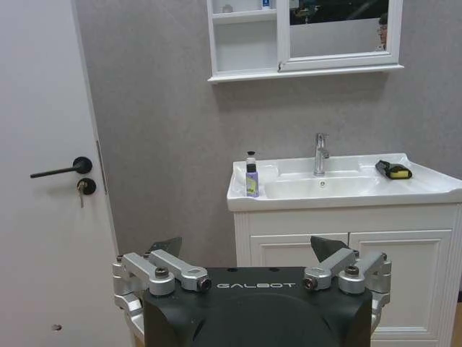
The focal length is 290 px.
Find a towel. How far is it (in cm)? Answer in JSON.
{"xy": [393, 170], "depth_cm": 115.8}
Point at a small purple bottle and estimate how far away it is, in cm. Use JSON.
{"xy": [252, 180], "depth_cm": 102.7}
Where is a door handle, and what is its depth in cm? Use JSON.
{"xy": [63, 170], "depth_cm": 80.0}
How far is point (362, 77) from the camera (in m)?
1.251
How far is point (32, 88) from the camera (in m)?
0.773
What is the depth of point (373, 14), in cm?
111.8
